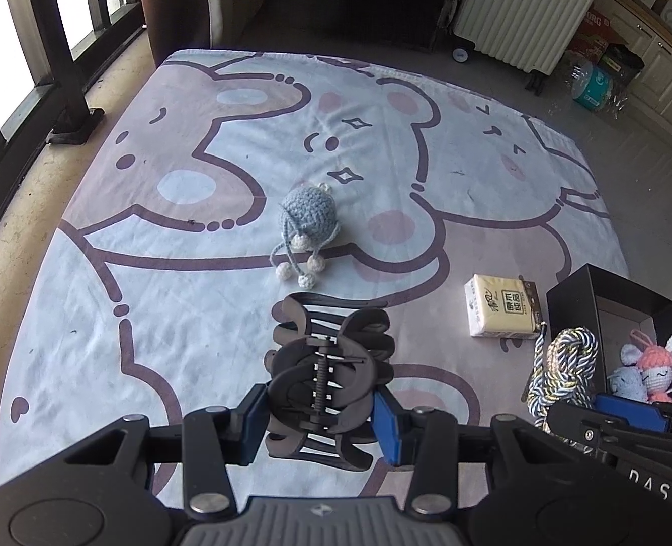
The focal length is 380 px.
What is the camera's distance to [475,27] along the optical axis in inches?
34.43

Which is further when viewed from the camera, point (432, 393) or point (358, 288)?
point (358, 288)

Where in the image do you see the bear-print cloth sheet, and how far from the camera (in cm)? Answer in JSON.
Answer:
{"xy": [171, 292], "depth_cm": 30.3}

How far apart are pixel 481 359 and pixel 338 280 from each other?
149 mm

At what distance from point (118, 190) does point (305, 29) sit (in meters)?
0.81

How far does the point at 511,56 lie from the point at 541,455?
1215mm

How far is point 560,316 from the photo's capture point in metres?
0.33

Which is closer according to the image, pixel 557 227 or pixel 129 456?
pixel 129 456

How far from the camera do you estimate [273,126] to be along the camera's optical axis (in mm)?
421

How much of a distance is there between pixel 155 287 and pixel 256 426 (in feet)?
0.78

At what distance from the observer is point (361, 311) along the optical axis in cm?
15.5

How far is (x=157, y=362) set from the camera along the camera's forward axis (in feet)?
0.89

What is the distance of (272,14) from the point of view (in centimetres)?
90.5

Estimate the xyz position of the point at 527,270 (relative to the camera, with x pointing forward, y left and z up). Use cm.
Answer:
(37.8, -21.2, 0.6)

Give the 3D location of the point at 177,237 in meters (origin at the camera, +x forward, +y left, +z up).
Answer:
(0.329, 0.147, 0.035)

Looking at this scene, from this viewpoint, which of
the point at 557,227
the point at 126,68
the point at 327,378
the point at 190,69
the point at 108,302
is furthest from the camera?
the point at 126,68

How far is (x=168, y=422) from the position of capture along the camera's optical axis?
250mm

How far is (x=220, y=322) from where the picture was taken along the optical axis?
0.29 m
